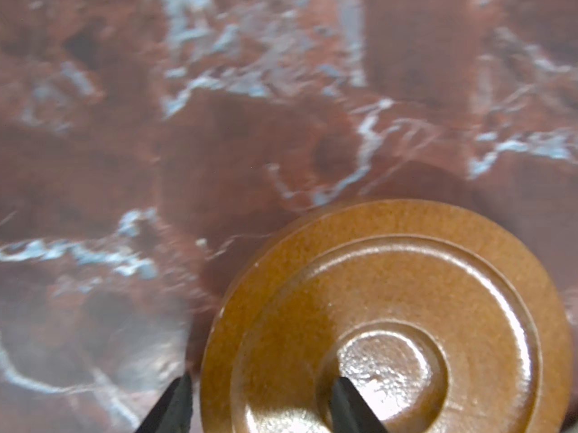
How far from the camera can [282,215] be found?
90mm

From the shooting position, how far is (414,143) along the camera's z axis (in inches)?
3.62

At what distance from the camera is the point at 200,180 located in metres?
0.086

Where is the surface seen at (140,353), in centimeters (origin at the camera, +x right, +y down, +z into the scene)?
(-4.7, 4.1, 9.2)

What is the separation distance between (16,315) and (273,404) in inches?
3.27

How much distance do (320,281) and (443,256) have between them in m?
0.034

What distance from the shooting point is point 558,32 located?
9.1 cm

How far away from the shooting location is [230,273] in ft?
0.298

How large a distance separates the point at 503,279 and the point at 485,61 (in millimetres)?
57

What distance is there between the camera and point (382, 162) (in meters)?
0.092

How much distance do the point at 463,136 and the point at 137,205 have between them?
96 mm

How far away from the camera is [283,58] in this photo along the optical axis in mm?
84

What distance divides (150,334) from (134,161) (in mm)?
50

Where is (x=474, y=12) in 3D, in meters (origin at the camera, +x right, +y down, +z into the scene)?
(0.049, -0.051, 0.088)

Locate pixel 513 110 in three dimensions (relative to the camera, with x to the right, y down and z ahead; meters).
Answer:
(0.063, -0.028, 0.093)

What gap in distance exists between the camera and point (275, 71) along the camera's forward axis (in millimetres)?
84

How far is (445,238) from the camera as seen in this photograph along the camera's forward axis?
0.086m

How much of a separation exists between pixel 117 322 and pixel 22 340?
0.031m
